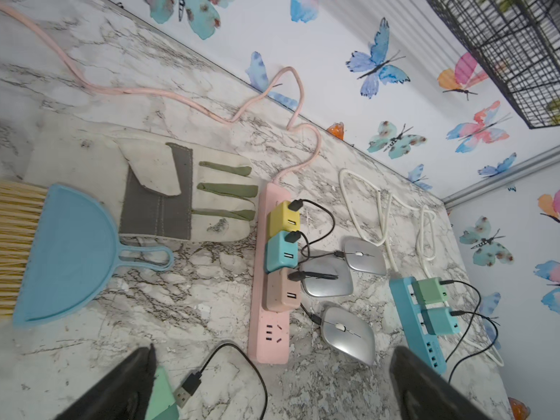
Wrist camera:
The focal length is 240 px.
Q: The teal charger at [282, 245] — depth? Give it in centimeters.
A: Approx. 28.2 centimetres
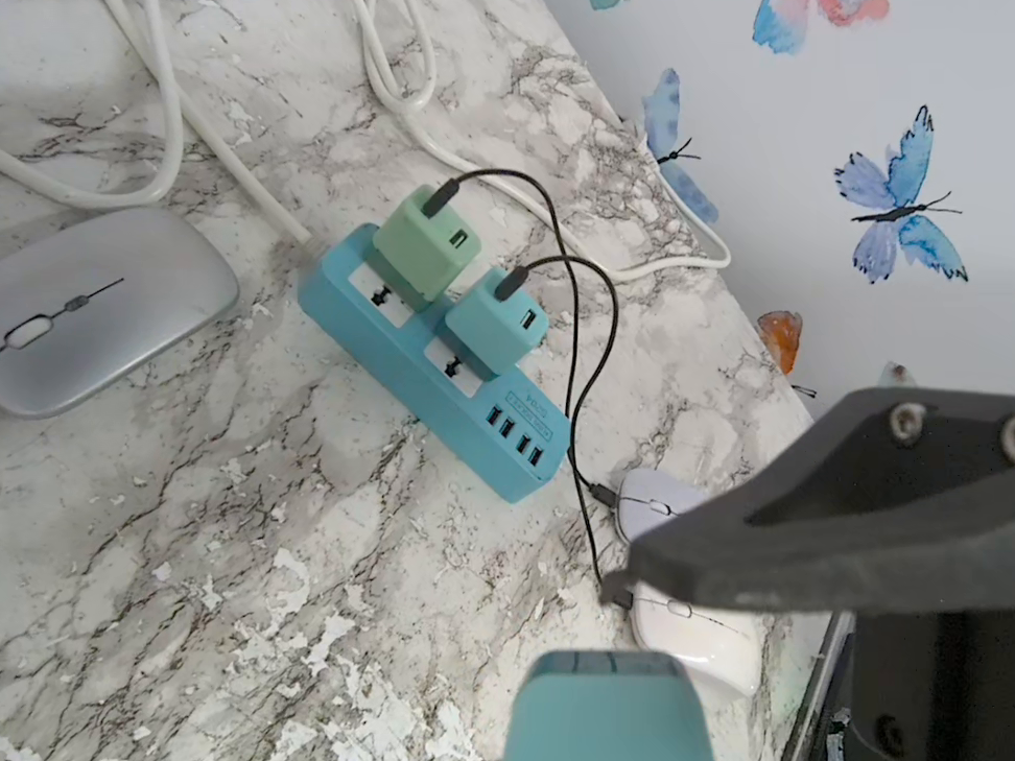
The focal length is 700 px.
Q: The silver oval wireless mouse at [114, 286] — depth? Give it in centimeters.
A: Approx. 28.4 centimetres
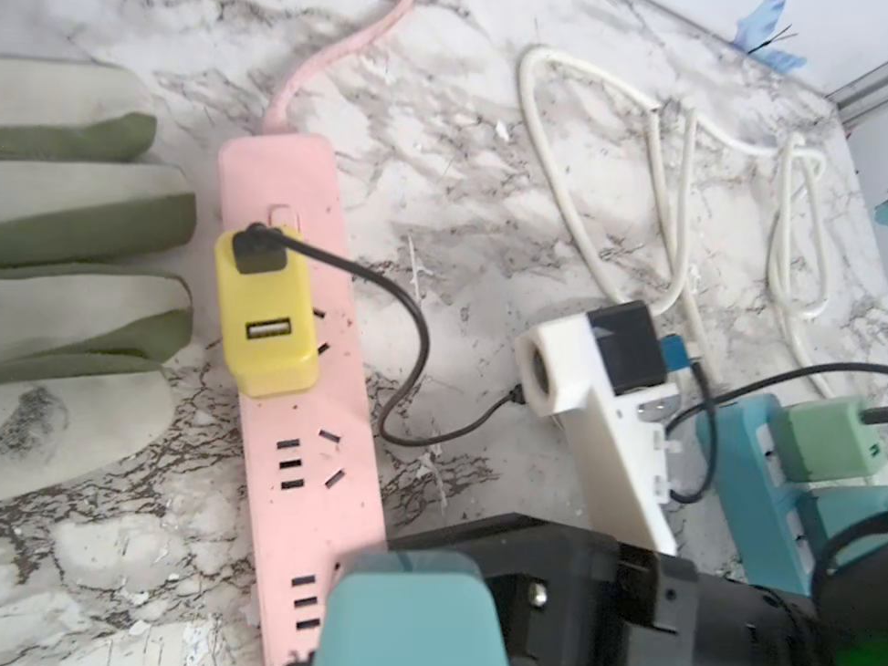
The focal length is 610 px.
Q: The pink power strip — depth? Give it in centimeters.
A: Approx. 20.9 centimetres
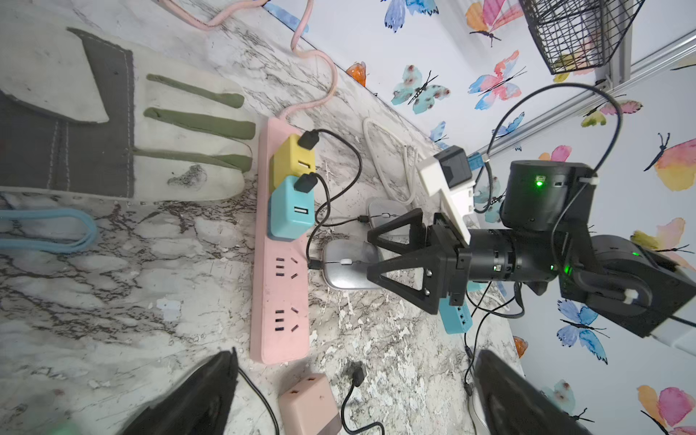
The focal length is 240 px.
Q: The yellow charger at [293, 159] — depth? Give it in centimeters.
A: Approx. 20.8 centimetres
